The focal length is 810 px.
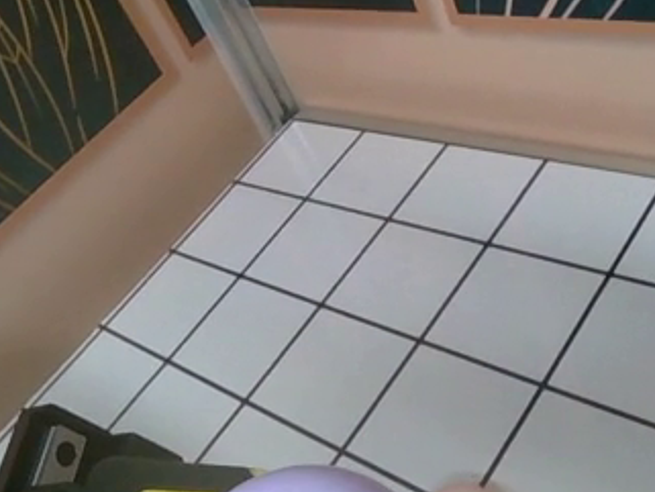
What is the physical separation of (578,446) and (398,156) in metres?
0.348

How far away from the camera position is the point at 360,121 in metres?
0.826

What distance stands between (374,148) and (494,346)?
28.0 centimetres

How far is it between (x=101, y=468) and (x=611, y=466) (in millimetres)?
377

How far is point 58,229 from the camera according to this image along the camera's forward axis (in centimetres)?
76.9

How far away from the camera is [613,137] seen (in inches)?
25.93

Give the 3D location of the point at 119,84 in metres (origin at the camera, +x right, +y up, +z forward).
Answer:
(-0.204, 0.158, 0.786)

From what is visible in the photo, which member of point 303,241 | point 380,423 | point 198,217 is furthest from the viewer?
point 198,217

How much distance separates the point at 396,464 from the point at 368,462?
20 millimetres

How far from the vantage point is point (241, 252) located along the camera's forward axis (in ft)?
2.442

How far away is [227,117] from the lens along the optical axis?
2.921ft

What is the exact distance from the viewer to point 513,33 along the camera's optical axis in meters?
0.648

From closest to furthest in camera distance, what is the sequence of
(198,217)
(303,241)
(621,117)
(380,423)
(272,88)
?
(380,423) < (621,117) < (303,241) < (198,217) < (272,88)

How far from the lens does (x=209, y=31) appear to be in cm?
84.2

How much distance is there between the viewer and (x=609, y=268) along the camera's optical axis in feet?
1.875

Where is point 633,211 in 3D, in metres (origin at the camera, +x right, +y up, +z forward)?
(0.226, 0.026, 0.598)

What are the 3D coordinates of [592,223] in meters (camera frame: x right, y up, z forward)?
(0.198, 0.017, 0.606)

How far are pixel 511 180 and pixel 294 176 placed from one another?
0.731ft

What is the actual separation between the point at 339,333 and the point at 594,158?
0.251 metres

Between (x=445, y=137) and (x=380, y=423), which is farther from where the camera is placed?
(x=445, y=137)

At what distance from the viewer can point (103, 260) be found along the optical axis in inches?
31.89

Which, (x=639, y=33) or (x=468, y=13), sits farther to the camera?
(x=468, y=13)

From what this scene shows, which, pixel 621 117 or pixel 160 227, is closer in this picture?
pixel 621 117
